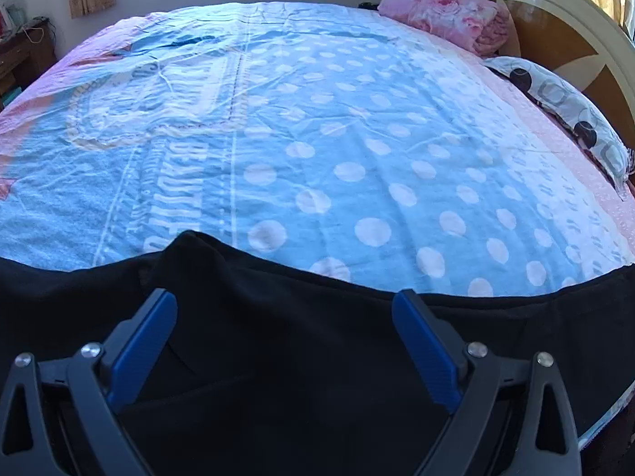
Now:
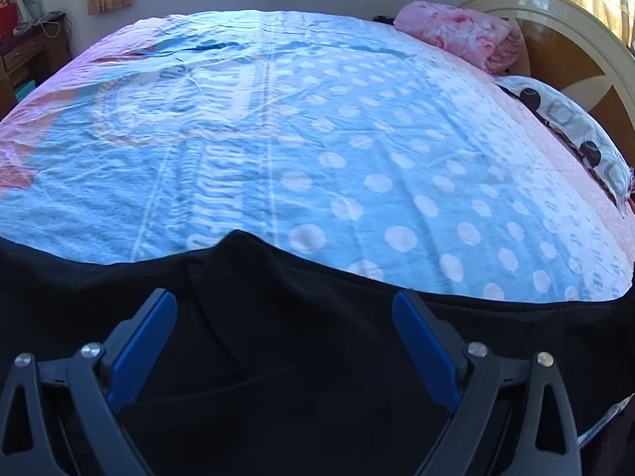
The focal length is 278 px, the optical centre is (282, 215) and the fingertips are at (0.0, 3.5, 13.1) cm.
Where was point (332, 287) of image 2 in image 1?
[289, 289]
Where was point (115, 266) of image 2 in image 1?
[75, 273]
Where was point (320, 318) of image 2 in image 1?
[274, 324]
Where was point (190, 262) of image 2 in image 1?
[141, 266]
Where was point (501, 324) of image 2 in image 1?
[490, 325]
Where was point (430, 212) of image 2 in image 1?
[407, 201]
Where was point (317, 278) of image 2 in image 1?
[272, 279]
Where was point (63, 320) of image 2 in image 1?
[30, 328]
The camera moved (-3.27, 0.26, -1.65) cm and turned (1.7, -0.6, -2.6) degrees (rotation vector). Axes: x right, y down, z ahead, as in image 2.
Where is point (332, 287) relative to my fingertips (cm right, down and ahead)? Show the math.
In image 1: (289, 289)
Lens distortion: small
Corrected for the turn = (289, 289) rotated by (-1.7, 0.6, 2.6) degrees = (288, 298)
Disparity in x = 288 − 332 = -44 px
Pixels from centre = 288 − 282 = 6 px
Depth = (focal length × move right − pixels from centre × move ahead) ÷ disparity = (278 × (-3.27) − 6 × (-1.65)) ÷ (-44) = (-909.06 − (-9.9)) ÷ (-44) = -899.16 ÷ (-44) = 20.4 cm
Right of the camera ≈ 3.8 cm
Down from the camera ≈ 5.5 cm
From the fingertips = (right, down, depth) − fingertips = (3.8, 5.5, 20.4) − (0.0, 3.5, 13.1) = (3.8, 2.0, 7.3) cm
Would closing now pinch that exact spot? no
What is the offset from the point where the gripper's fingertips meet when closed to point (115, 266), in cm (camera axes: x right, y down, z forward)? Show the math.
In image 1: (75, 273)
Lens distortion: too large to triangulate
Depth ≈ 18.0 cm
Right of the camera ≈ -12.7 cm
Down from the camera ≈ 3.9 cm
From the fingertips = (right, down, depth) − fingertips = (-12.7, 3.9, 18.0) − (0.0, 3.5, 13.1) = (-12.7, 0.4, 4.9) cm
Would closing now pinch that exact spot? no
